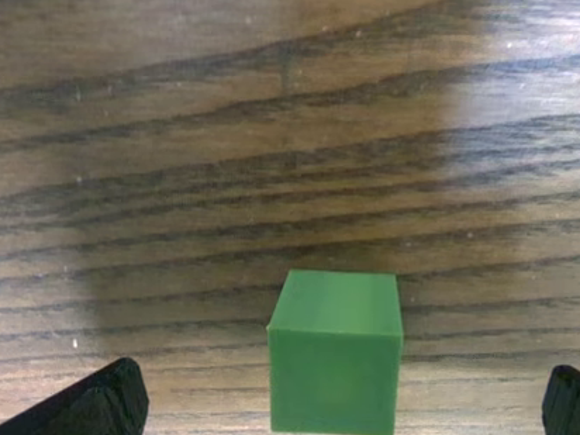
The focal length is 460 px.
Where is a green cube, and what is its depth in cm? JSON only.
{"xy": [334, 354], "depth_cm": 8.8}
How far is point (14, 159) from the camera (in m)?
0.104
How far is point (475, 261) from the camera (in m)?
0.109
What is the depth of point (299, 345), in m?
0.088
